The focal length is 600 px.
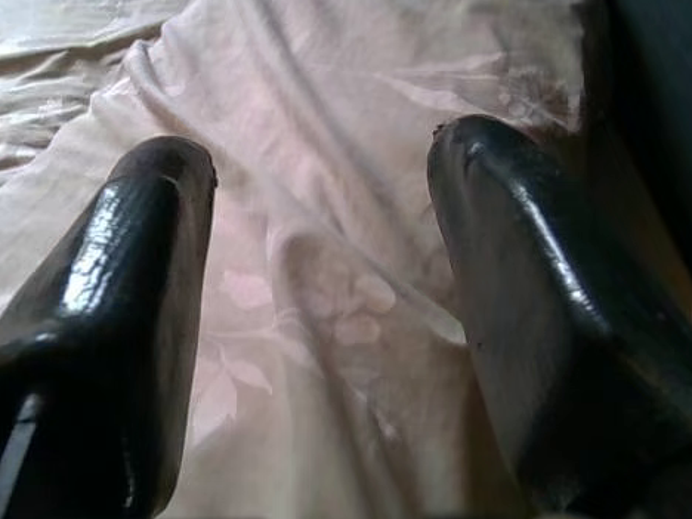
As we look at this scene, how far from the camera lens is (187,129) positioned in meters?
0.384

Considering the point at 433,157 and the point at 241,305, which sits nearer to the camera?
the point at 433,157

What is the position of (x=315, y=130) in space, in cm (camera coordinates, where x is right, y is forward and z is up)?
(-1.9, 35.8, 7.8)

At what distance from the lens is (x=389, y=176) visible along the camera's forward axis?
32.3 centimetres

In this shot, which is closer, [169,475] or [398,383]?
[169,475]

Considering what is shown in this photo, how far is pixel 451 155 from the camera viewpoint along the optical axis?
0.297 ft

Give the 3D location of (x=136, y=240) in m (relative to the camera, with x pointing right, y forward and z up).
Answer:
(-0.023, 0.064, 0.002)

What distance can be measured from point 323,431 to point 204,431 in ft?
0.166

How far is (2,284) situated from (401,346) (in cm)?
22.2

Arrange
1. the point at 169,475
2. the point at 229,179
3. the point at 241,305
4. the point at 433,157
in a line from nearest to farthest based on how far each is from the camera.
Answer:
the point at 169,475, the point at 433,157, the point at 241,305, the point at 229,179

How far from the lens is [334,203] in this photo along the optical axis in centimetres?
30.9

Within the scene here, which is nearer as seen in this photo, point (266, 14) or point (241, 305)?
point (241, 305)

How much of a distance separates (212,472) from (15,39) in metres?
0.667

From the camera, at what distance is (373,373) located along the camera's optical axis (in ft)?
0.791

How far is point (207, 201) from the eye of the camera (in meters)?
0.091

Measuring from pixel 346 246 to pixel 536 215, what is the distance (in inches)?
8.14

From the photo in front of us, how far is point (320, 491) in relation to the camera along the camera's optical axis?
209 mm

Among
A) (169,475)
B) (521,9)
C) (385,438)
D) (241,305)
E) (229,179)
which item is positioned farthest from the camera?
(521,9)

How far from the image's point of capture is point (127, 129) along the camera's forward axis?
0.403m

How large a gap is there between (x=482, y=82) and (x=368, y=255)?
16.6 centimetres

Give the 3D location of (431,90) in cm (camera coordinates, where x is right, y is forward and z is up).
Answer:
(5.3, 37.5, 10.7)

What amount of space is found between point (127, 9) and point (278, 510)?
0.677 metres

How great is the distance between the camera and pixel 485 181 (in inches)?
3.06
